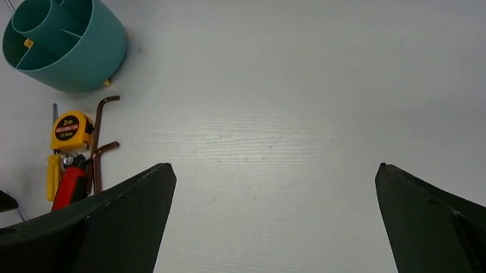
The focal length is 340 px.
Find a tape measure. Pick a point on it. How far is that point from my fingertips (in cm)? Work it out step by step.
Where the fingertips would meet: at (272, 171), depth ≈ 14.9 cm
Tape measure: at (73, 128), depth ≈ 48.3 cm
Ahead = object depth − fingertip depth = 48.3 − 14.9 = 33.4 cm
Right of the fingertips ≈ -28.6 cm
Down from the fingertips ≈ -1.3 cm
Straight-line distance = √(ahead² + right² + down²) = √(33.4² + (-28.6)² + (-1.3)²) = 44.0 cm
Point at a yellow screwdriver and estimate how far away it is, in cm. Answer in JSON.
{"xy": [54, 159], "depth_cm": 48.2}
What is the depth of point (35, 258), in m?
0.065
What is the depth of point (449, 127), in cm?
38.4
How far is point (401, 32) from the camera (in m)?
0.440
